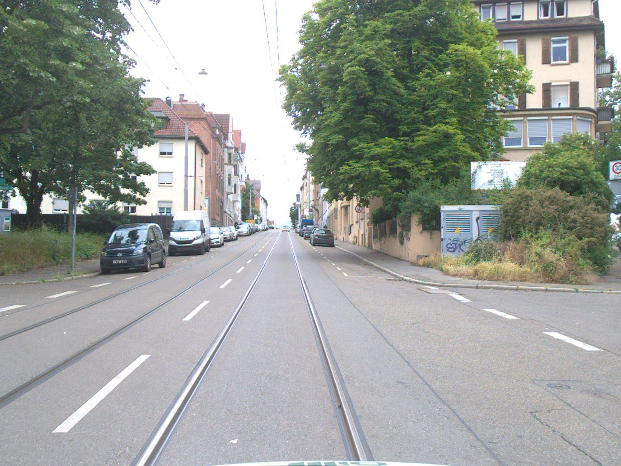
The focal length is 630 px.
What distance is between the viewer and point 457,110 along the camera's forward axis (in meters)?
32.1

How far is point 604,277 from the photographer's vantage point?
80.3 feet

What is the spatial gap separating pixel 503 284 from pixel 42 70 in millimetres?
14176

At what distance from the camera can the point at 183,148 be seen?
63.0m

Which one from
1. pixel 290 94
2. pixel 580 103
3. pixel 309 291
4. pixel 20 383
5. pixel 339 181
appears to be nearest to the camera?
pixel 20 383

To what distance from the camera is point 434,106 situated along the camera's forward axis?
31363mm

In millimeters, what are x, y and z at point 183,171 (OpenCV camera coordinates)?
(-12748, -5944, 62865)

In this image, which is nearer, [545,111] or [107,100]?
[107,100]

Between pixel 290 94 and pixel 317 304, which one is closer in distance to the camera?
pixel 317 304

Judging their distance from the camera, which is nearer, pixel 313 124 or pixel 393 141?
pixel 393 141

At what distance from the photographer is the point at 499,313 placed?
12.3 meters

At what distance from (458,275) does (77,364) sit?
660 inches

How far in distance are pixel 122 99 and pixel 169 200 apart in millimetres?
38817

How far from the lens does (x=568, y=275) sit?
20173 millimetres

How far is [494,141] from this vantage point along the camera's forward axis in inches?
1497

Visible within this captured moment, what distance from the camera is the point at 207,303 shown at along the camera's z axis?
1335cm

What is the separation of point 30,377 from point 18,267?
646 inches

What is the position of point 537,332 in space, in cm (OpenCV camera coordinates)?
(367, 153, 1019)

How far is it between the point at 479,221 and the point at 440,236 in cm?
276

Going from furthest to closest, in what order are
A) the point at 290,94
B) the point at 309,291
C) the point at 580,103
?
1. the point at 580,103
2. the point at 290,94
3. the point at 309,291

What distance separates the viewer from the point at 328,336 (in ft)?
30.4

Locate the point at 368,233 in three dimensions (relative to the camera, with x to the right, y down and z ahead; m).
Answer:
(4.07, 0.02, 43.77)

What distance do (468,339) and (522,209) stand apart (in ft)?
51.5
